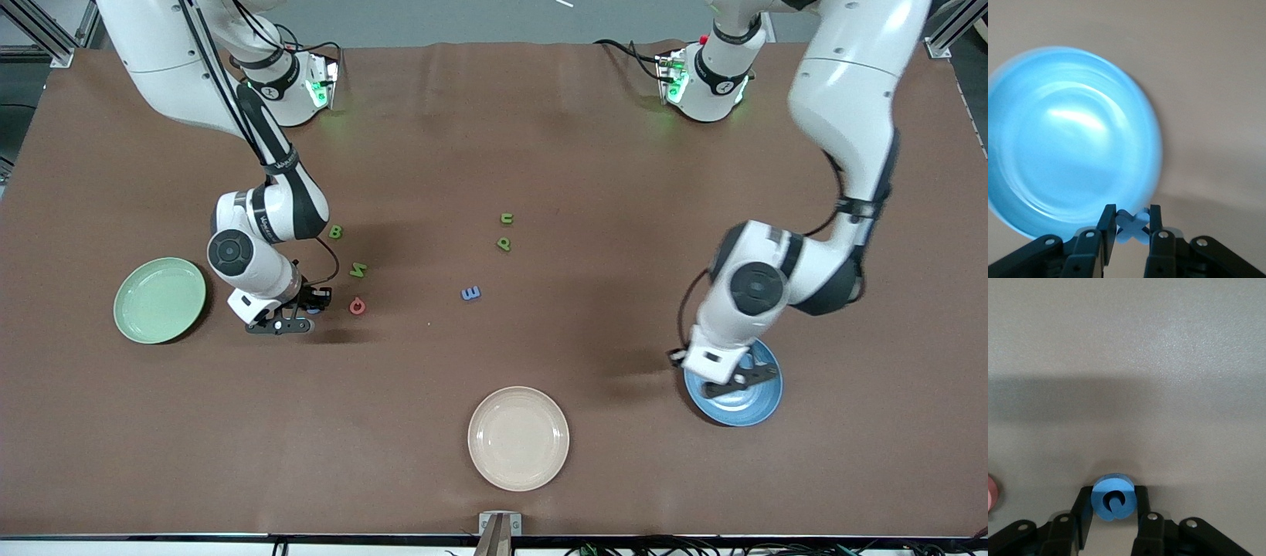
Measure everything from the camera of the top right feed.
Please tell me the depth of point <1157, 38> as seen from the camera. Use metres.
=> Approx. 0.230 metres
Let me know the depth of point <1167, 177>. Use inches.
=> Approx. 9.1 inches
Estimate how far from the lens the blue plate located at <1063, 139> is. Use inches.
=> Approx. 9.7 inches
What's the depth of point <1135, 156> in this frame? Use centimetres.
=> Approx. 22.9 centimetres
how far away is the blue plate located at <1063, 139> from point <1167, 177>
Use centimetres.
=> Approx. 11.9 centimetres
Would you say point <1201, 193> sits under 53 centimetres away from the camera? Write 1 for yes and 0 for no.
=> 1
